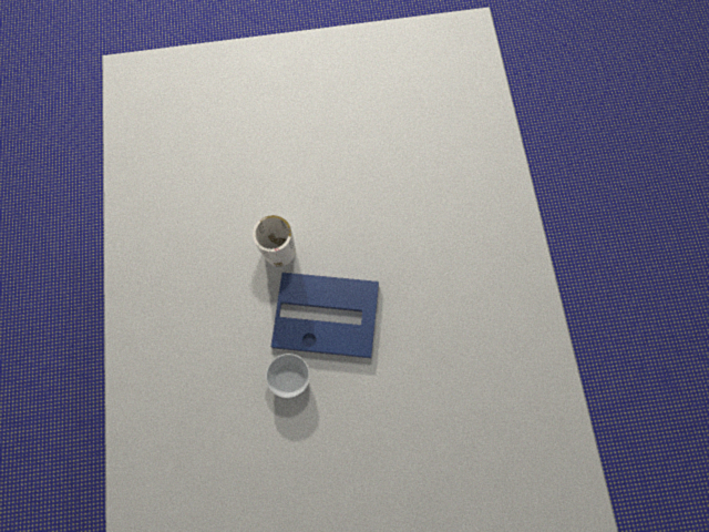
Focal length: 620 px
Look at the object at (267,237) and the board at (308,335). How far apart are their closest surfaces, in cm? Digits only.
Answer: 1.2
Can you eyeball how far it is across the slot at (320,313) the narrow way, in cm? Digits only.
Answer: 2.2
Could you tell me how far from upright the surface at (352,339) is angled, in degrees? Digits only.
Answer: 90
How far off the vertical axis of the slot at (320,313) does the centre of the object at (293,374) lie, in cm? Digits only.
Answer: 10.0
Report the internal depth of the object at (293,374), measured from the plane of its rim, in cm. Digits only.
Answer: 2.4
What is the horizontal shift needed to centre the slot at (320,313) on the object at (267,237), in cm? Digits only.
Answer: 11.7
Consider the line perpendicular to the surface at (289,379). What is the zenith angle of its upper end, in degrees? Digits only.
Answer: 0
